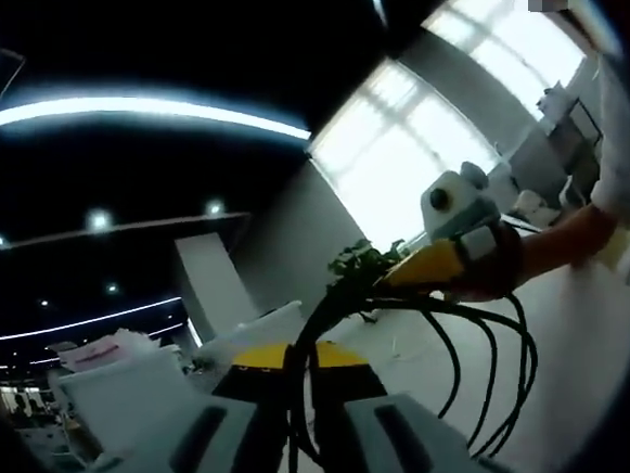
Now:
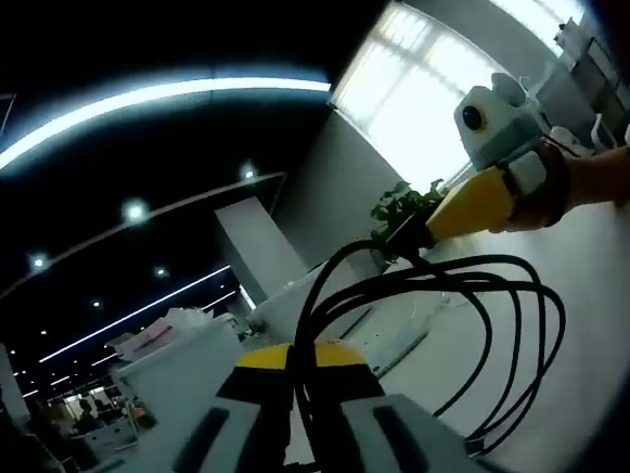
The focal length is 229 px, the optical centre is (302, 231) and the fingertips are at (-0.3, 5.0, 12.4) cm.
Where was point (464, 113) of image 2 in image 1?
[432, 195]
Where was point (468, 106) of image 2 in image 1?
[437, 189]
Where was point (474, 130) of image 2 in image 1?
[439, 210]
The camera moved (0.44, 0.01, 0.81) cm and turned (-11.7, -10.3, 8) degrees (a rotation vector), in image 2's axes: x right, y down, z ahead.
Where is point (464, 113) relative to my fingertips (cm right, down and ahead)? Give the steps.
Match in image 1: (432, 195)
Lens distortion: too large to triangulate
Depth by eye ≈ 14.3 cm
Right of the camera ≈ 14.3 cm
Down from the camera ≈ -10.4 cm
From the fingertips = (right, down, depth) - fingertips = (14.3, -10.4, 14.3) - (-0.3, 5.0, 12.4) = (14.6, -15.4, 1.9) cm
Between the fingers? no
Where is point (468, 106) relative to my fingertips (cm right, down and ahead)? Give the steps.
Match in image 1: (437, 189)
Lens distortion: too large to triangulate
Depth by eye ≈ 13.5 cm
Right of the camera ≈ 14.3 cm
Down from the camera ≈ -10.7 cm
From the fingertips = (right, down, depth) - fingertips = (14.3, -10.7, 13.5) - (-0.3, 5.0, 12.4) = (14.6, -15.7, 1.1) cm
Between the fingers? no
